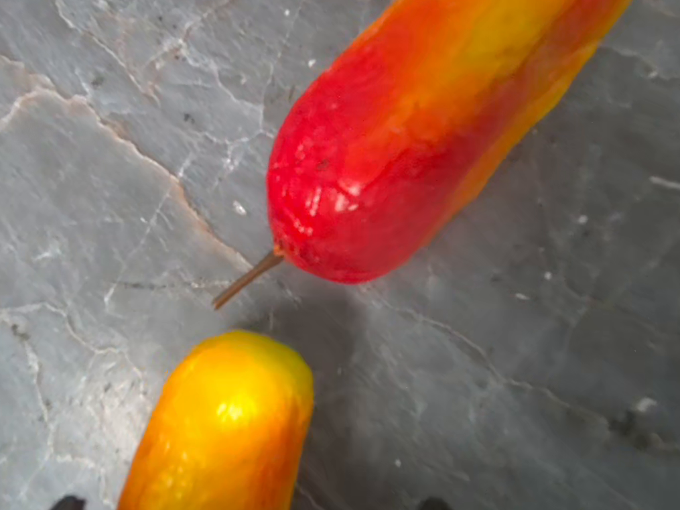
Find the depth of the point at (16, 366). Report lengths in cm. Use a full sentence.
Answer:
The point at (16, 366) sits 10.9 centimeters from the camera.
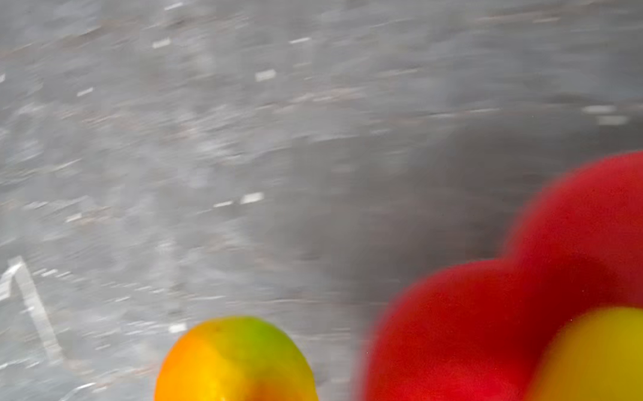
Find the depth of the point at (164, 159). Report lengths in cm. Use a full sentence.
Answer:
The point at (164, 159) sits 22.8 centimeters from the camera.
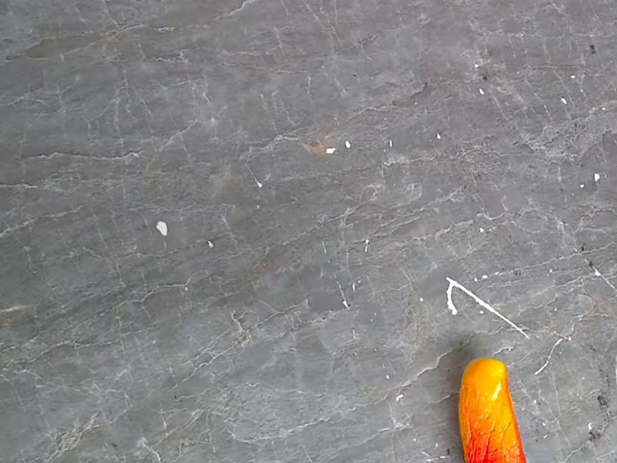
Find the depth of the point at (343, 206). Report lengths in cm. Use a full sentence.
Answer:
The point at (343, 206) sits 37.2 centimeters from the camera.
